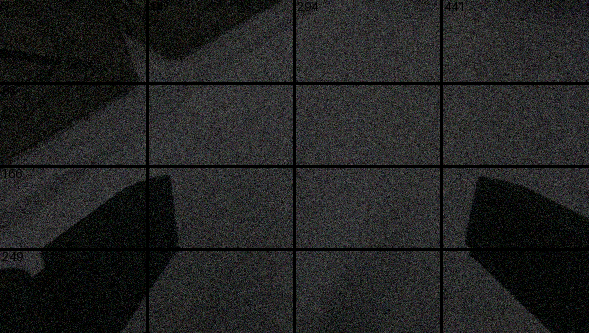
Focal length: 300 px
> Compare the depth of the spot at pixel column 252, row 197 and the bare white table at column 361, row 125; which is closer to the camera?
spot at pixel column 252, row 197
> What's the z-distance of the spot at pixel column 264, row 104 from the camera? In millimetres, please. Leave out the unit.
182
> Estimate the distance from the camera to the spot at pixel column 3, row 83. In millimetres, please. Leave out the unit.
168
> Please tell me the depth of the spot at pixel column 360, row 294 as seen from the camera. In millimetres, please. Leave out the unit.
122
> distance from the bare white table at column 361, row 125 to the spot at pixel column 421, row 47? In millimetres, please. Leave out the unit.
109
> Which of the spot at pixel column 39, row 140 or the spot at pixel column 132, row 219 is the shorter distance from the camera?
spot at pixel column 132, row 219
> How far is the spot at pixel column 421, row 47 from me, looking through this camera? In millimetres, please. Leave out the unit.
237
